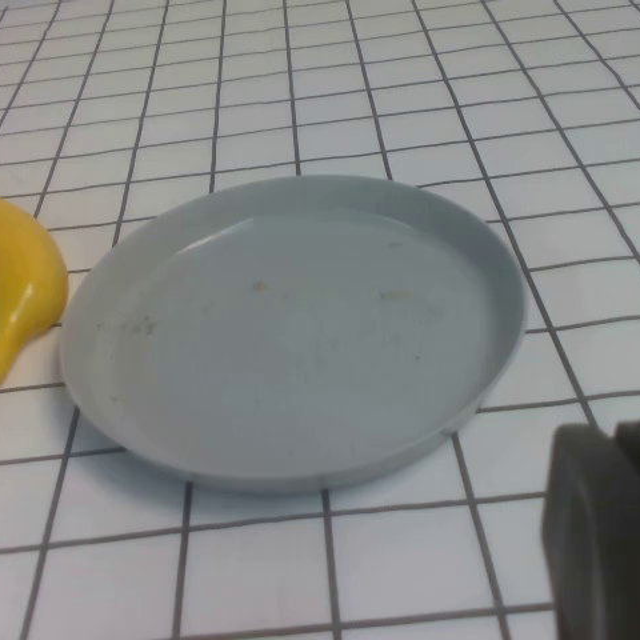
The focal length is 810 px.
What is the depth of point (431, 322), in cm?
33.5
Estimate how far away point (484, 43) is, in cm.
53.5
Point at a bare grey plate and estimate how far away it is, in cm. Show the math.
Pixel: (294, 334)
Endpoints: (60, 355), (525, 313)
Size in pixels = sqrt((525 - 60)^2 + (355 - 313)^2) = 467 px
Physical size: about 18.4 cm
Distance = focal length * physical size / size in pixels = 810 * 18.4 / 467 = 31.9 cm
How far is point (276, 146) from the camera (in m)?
0.47
